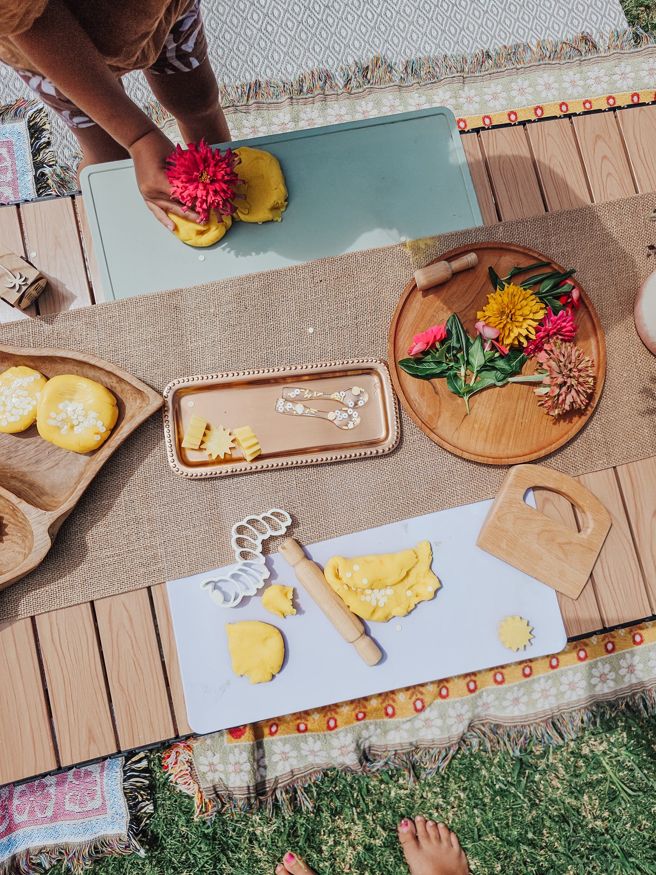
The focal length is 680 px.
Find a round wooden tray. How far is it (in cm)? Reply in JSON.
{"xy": [490, 407], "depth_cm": 81.8}
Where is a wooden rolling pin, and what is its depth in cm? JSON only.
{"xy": [330, 601], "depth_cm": 78.8}
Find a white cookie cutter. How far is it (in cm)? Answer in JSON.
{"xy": [247, 558], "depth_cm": 80.7}
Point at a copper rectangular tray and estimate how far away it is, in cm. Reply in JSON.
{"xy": [279, 427], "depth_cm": 80.6}
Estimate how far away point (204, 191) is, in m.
0.766
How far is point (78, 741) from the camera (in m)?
0.801
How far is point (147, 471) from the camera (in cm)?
80.6
